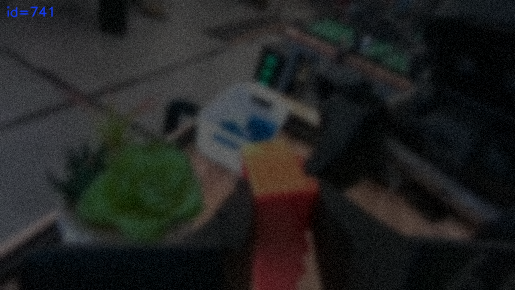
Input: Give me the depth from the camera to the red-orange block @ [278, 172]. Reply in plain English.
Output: Close to 0.3 feet.
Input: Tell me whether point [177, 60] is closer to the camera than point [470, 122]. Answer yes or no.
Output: no
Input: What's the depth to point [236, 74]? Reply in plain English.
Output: Depth: 9.9 feet.
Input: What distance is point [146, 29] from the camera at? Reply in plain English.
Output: 10.8 feet.
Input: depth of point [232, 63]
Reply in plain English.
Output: Roughly 10.6 feet.
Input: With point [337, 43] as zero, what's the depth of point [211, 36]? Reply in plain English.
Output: Something like 7.1 feet.
